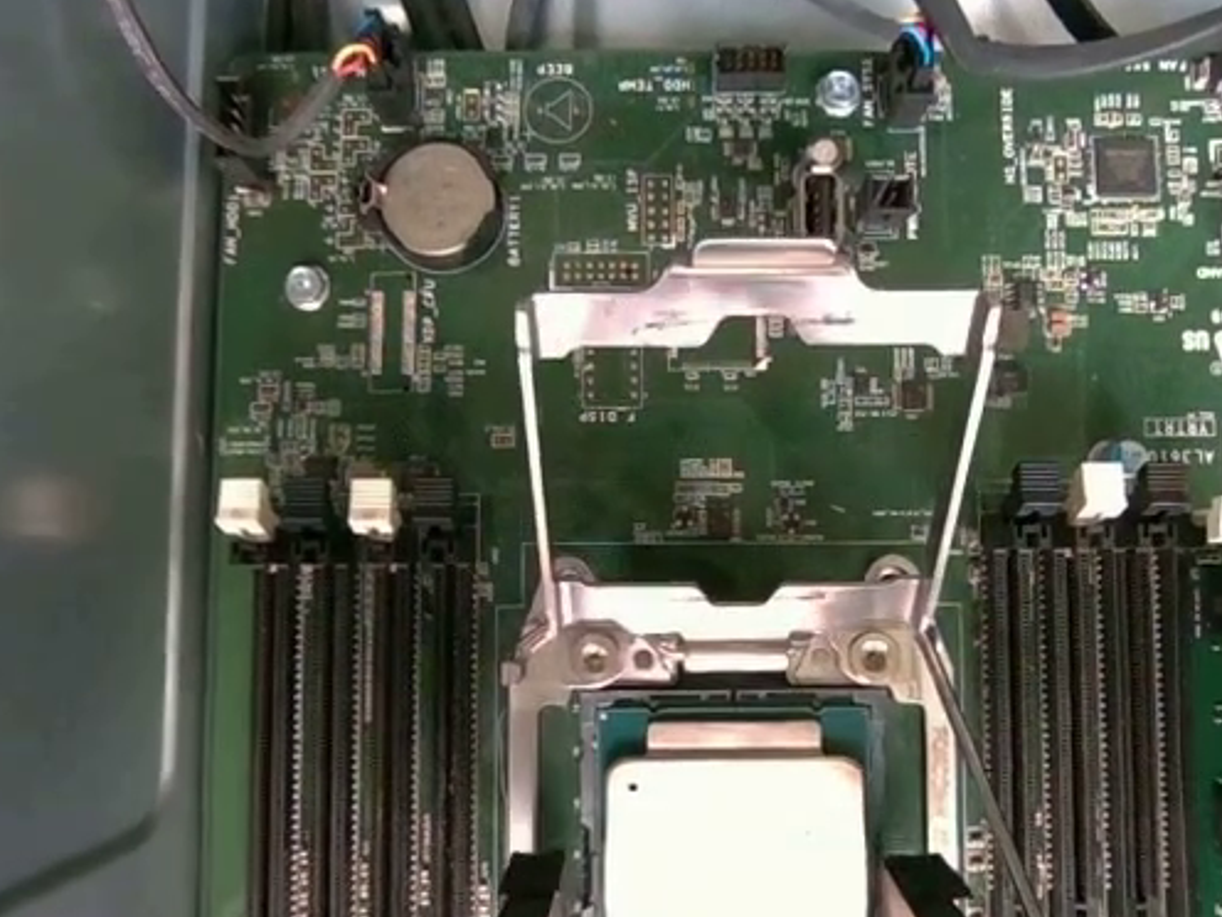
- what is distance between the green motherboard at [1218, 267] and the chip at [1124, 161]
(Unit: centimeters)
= 2.5
